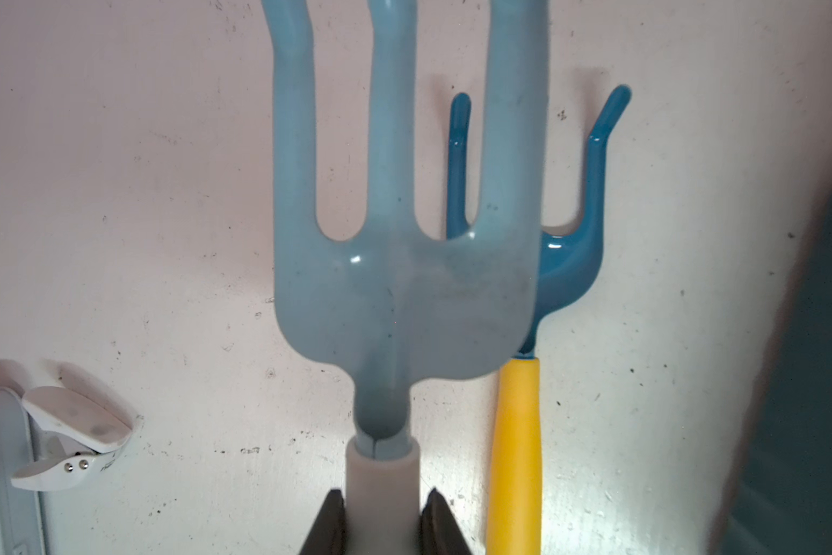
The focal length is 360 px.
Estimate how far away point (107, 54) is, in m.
0.207
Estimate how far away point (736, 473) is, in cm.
16.6
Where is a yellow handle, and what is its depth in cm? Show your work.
Pixel: (516, 473)
Edge pixels: (489, 476), (541, 477)
Apparent size = sqrt((541 - 489)^2 + (477 - 476)^2) = 52 px
Real size: about 2.3 cm
Distance from the camera = focal length * real size / apparent size = 360 * 2.3 / 52 = 15.9 cm
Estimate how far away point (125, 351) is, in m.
0.214
